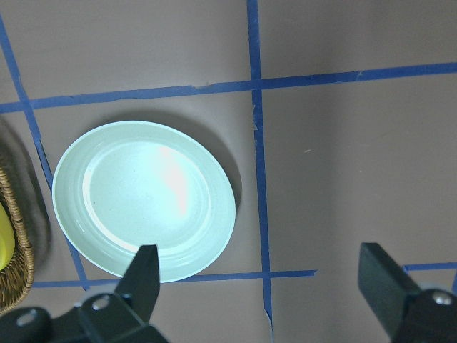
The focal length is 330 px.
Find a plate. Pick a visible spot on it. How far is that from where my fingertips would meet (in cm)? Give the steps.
Where the fingertips would meet: pixel (257, 251), depth ≈ 15.9 cm
Plate: pixel (143, 201), depth ≈ 37.6 cm
Ahead = object depth − fingertip depth = 37.6 − 15.9 = 21.7 cm
Right of the fingertips ≈ -11.3 cm
Down from the fingertips ≈ -0.4 cm
Distance = √(ahead² + right² + down²) = √(21.7² + (-11.3)² + (-0.4)²) = 24.5 cm
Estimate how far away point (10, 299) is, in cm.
41.0
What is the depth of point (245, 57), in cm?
31.6
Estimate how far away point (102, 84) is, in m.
0.331
